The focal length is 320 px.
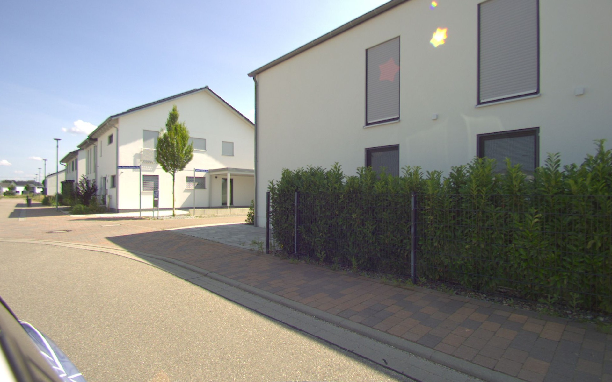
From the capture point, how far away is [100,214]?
20743 mm

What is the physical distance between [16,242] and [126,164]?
12.1m

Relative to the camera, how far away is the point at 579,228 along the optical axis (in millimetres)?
3468

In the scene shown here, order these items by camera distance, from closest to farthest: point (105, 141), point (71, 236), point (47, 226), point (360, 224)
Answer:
point (360, 224) → point (71, 236) → point (47, 226) → point (105, 141)

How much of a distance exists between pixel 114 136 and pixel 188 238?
16.0 metres

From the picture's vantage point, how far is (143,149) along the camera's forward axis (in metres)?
21.8

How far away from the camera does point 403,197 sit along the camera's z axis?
16.4 feet

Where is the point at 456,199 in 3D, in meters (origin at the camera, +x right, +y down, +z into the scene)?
(2.17, 0.13, 4.43)

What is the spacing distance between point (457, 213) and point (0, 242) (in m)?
12.6

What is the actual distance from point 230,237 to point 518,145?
7680 mm

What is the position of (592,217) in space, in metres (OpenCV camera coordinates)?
(3.13, 0.29, 3.42)

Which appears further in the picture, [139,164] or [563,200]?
[139,164]

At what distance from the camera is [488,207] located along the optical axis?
4.11m

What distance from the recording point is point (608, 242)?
3.32 meters

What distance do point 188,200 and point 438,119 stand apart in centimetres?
2035

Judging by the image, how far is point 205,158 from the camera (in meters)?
24.7

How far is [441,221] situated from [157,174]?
851 inches

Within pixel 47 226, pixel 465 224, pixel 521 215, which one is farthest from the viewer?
pixel 47 226

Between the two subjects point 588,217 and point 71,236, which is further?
point 71,236

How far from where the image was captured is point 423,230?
15.5 ft

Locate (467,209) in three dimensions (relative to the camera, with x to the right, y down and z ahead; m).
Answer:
(2.34, 0.27, 4.49)

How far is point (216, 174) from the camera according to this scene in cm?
2378

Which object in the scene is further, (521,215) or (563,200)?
(521,215)
